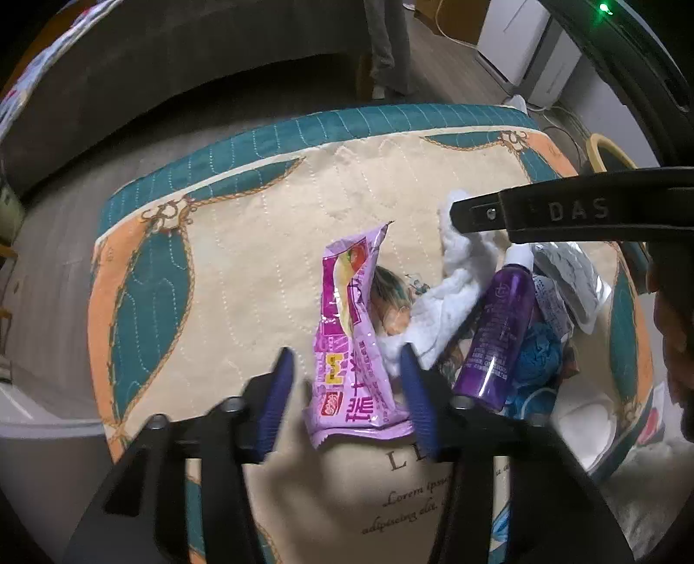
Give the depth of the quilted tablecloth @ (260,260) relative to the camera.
about 16.4 cm
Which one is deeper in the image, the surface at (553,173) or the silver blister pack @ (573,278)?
the surface at (553,173)
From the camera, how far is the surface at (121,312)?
about 14.4 cm
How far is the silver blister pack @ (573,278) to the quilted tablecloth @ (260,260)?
about 23.3 cm
